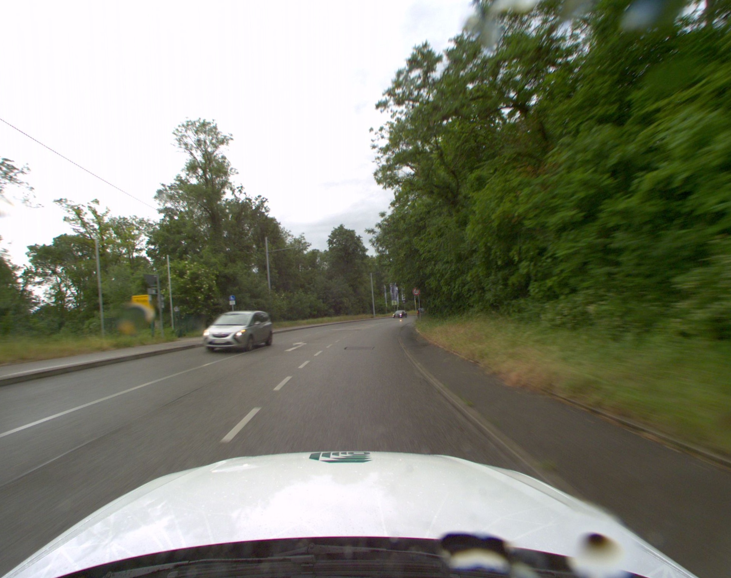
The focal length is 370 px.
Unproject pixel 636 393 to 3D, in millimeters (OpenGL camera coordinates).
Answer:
(2956, -1141, -4298)

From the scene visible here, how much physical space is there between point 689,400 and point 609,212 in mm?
4033

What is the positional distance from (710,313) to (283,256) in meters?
57.3

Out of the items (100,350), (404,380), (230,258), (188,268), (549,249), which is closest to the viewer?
(404,380)

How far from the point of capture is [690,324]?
539 cm

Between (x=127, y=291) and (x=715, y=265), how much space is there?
3893 cm

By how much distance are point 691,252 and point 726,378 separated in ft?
10.3

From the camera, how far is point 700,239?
6.28 m

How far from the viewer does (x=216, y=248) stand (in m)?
37.4

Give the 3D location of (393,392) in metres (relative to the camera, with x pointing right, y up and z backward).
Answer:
(0.50, -1.94, -7.01)

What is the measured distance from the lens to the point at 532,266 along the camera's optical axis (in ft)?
33.1

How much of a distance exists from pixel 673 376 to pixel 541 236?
7081mm

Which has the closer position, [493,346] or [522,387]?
[522,387]

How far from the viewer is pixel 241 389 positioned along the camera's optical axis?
288 inches

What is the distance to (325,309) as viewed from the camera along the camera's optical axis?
6243cm

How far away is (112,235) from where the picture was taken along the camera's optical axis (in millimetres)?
48639

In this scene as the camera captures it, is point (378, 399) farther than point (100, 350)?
No

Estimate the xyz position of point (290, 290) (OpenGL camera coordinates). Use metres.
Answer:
(-12.66, -0.25, -60.37)

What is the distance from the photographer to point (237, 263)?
1519 inches

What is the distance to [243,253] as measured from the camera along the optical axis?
147ft

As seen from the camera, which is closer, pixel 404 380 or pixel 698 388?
pixel 698 388

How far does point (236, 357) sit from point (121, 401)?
6.26m

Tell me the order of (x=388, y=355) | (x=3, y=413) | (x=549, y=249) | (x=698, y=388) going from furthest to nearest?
(x=388, y=355) → (x=549, y=249) → (x=3, y=413) → (x=698, y=388)
